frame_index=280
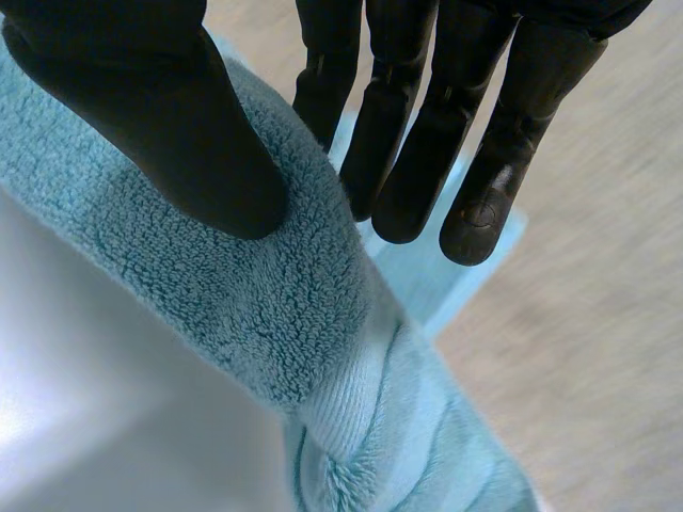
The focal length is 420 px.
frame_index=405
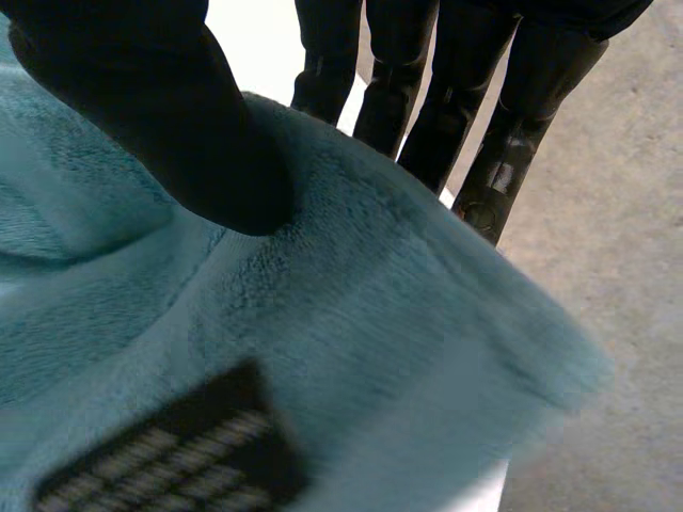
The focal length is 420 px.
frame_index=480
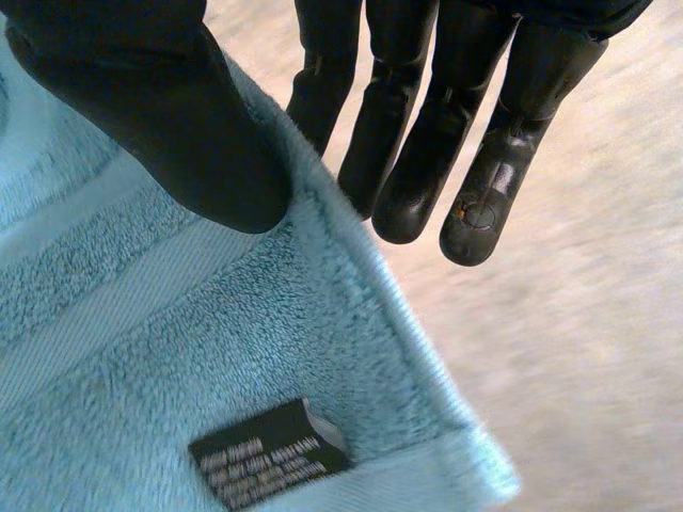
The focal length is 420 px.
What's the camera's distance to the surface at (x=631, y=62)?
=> 52.1 centimetres
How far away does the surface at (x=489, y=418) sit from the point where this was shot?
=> 73.4 centimetres
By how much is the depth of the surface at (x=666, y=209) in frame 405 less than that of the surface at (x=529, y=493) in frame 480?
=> 26.4 centimetres
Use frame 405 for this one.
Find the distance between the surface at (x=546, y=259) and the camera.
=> 59.7 centimetres
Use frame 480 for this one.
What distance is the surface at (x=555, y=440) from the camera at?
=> 72.1 centimetres
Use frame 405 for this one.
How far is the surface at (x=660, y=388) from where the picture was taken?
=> 59.3 centimetres
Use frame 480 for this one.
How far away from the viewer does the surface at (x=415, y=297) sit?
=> 68.5 centimetres
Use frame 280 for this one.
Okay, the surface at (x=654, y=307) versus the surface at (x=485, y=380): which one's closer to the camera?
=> the surface at (x=654, y=307)
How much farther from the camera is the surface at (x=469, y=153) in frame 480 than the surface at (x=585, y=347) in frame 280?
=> 7.8 centimetres
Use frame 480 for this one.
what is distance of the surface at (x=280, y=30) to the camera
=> 59.1 centimetres
